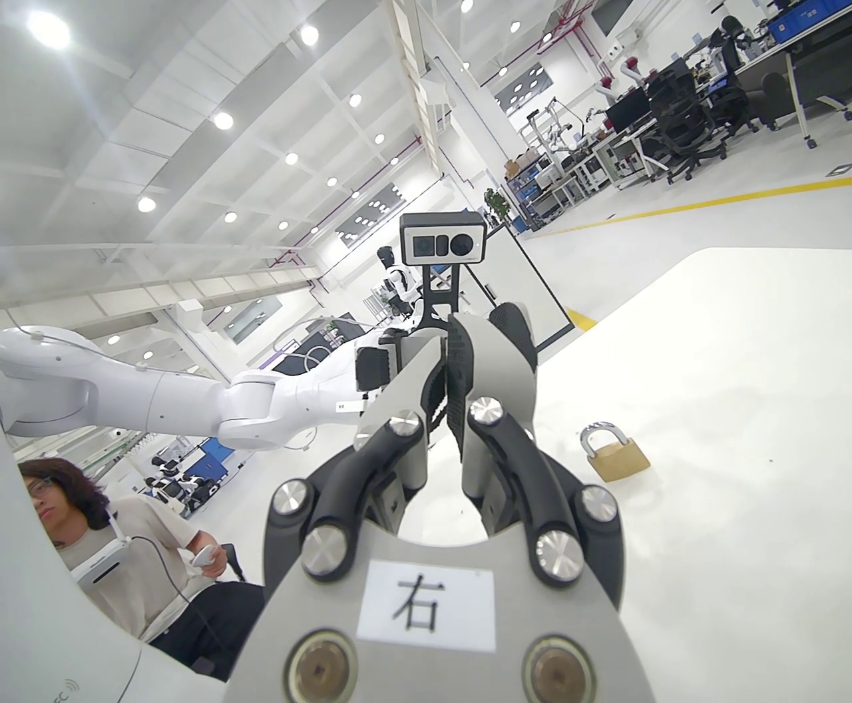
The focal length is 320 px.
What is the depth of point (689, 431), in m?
0.280
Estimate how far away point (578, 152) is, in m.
5.252
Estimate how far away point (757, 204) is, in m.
2.000
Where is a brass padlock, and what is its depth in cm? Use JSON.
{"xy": [620, 460], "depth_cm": 28.4}
